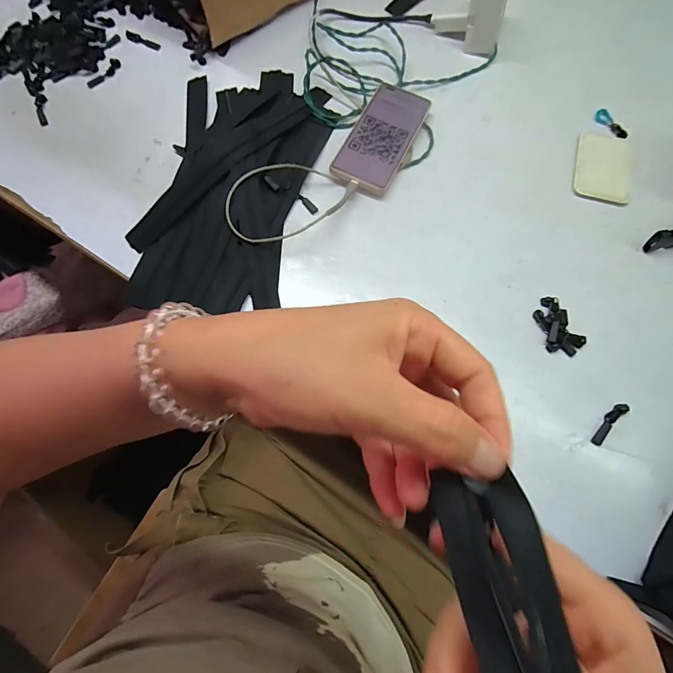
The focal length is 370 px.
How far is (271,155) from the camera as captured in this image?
45.7cm

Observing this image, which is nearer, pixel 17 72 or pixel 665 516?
pixel 665 516

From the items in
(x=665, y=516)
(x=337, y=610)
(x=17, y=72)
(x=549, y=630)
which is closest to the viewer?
(x=549, y=630)

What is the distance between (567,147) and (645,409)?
0.335 m

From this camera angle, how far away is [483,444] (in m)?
0.137

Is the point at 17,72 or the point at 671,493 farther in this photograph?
the point at 17,72

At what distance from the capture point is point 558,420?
38.5cm

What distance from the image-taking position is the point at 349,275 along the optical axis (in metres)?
0.428

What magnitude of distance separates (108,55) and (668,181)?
785 mm

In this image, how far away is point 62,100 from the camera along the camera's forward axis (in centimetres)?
51.5

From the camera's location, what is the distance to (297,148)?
1.566 ft

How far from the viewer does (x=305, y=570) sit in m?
0.344

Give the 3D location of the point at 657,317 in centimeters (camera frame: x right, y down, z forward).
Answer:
(35.4, -2.1, 41.0)

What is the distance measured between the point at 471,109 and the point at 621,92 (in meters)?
0.210

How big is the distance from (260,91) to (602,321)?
1.737 ft

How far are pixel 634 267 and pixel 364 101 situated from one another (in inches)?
15.58

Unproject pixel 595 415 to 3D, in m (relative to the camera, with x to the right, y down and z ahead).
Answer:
(0.265, 0.081, 0.381)

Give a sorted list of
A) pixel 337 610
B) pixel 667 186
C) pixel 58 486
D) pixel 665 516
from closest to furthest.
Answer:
pixel 337 610 → pixel 665 516 → pixel 667 186 → pixel 58 486

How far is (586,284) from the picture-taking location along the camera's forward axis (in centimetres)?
42.6

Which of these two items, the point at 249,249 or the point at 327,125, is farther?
the point at 327,125

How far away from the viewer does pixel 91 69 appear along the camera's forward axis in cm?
52.6

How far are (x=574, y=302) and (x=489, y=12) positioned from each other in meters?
0.407

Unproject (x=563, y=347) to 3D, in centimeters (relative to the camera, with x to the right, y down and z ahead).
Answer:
(24.5, 1.1, 40.2)
